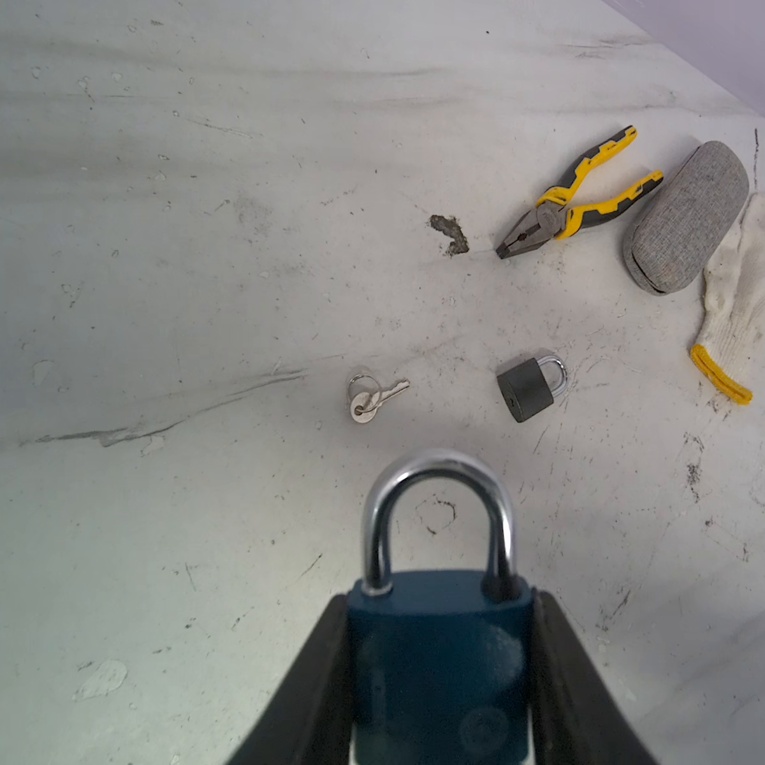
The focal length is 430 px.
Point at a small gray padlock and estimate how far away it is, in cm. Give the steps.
Location: (528, 396)
Endpoints: (522, 362), (547, 406)
Span in pixels = sqrt((547 - 522)^2 + (406 - 362)^2) = 51 px
Actual span: about 3.1 cm
Distance = focal length * actual span / span in pixels = 430 * 3.1 / 51 = 26.1 cm
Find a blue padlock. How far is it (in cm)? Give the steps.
Location: (439, 628)
Endpoints: (347, 606), (531, 606)
Span in pixels = 531 - 347 = 184 px
Actual span: about 3.5 cm
Distance = focal length * actual span / span in pixels = 430 * 3.5 / 184 = 8.2 cm
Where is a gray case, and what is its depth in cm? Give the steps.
Location: (673, 237)
Endpoints: (656, 196), (719, 243)
Span in pixels = sqrt((719 - 656)^2 + (243 - 196)^2) = 79 px
Actual span: about 6.1 cm
Distance = focal length * actual span / span in pixels = 430 * 6.1 / 79 = 33.2 cm
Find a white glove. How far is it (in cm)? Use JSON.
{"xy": [754, 264], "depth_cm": 38.9}
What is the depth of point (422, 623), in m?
0.080
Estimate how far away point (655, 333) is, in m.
0.346
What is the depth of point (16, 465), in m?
0.186
